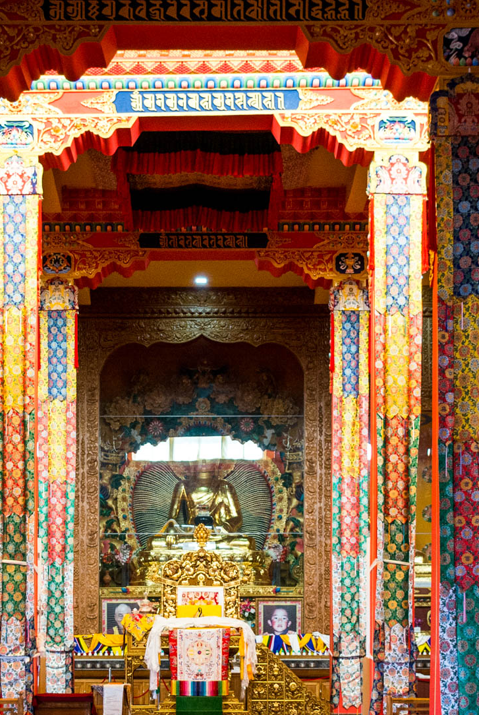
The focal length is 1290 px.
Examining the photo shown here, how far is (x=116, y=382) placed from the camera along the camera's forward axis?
68.4 feet

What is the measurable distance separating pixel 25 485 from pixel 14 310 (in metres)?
1.56

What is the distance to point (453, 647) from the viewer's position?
8190 mm

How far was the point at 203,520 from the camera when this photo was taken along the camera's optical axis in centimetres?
2062

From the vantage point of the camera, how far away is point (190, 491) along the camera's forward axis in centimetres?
2069

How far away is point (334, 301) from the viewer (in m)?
16.3

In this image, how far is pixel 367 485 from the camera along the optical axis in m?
14.3

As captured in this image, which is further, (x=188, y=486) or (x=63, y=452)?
(x=188, y=486)

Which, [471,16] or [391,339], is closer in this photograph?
[471,16]

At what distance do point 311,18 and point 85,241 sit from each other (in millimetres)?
8256

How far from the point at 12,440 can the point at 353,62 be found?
4735 mm

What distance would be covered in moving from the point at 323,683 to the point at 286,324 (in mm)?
7619

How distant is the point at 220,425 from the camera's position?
2080cm

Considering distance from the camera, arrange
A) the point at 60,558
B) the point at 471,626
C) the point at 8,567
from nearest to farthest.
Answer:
1. the point at 471,626
2. the point at 8,567
3. the point at 60,558

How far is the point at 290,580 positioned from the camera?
20.4 meters

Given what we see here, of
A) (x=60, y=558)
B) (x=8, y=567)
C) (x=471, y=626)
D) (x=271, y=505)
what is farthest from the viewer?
(x=271, y=505)

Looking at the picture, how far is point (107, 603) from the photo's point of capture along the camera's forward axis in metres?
20.2

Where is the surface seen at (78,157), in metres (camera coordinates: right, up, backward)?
(-1.75, 2.18, -13.95)

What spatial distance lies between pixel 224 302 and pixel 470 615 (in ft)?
42.7

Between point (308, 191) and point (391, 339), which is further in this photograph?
point (308, 191)

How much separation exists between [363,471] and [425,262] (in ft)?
10.6

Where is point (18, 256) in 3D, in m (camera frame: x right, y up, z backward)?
(-2.02, 0.92, -11.74)

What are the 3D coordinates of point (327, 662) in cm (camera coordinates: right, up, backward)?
(131, -457, -1962)
